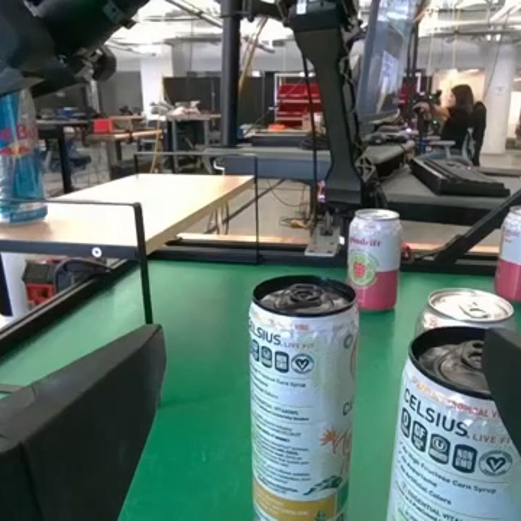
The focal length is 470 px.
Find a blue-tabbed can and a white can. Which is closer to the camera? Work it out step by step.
Blue-tabbed can: at (0, 120), depth ≈ 39.8 cm
White can: at (303, 308), depth ≈ 22.2 cm
Depths: 22.2 < 39.8
Closer to the camera: white can
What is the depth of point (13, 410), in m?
0.07
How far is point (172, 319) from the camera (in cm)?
57.7
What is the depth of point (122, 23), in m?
0.39
